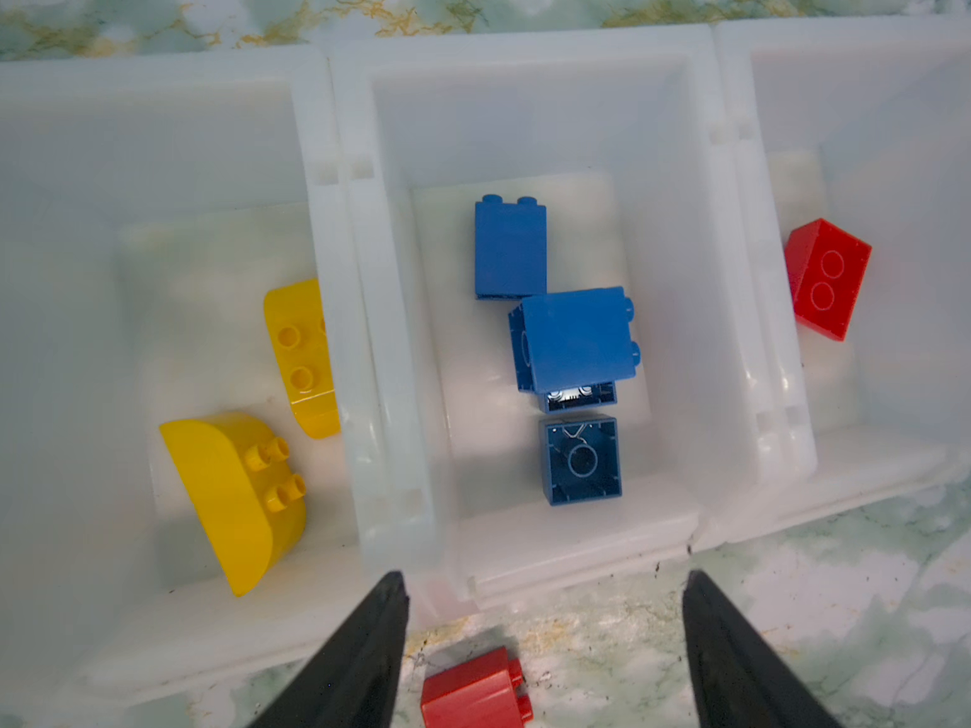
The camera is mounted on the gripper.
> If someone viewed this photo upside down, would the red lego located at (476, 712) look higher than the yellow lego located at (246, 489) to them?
yes
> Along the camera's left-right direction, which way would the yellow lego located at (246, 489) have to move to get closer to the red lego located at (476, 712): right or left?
right
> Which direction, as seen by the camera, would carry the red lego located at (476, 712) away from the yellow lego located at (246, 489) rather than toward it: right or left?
right
